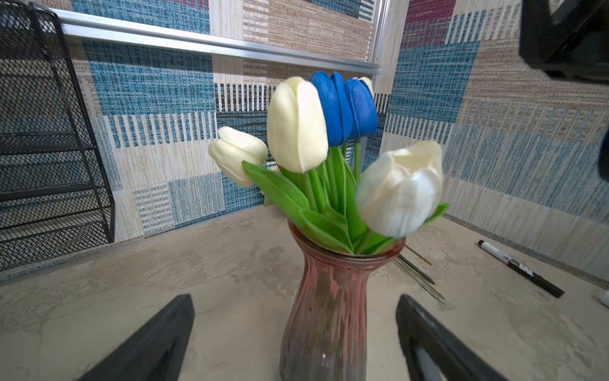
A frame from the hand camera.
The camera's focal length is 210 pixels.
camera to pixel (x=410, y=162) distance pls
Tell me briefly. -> It's roughly 8.6 cm from the lens.
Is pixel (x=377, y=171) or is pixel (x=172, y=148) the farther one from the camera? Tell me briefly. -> Pixel (x=172, y=148) is further away.
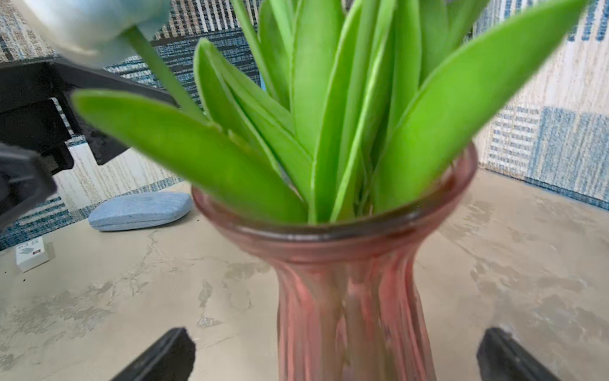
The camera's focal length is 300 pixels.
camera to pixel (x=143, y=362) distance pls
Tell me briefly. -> It's roughly 8.4 cm from the lens.
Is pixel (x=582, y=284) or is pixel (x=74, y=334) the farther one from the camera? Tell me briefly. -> Pixel (x=74, y=334) is further away.
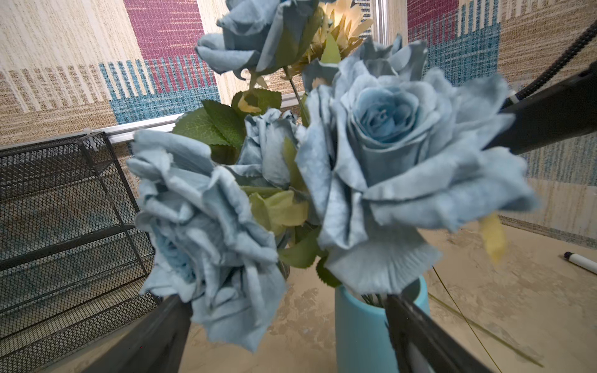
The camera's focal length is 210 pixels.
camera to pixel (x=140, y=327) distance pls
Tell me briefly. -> It's roughly 7.1 cm from the lens.
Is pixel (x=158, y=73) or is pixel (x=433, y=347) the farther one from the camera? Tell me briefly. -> Pixel (x=158, y=73) is further away.
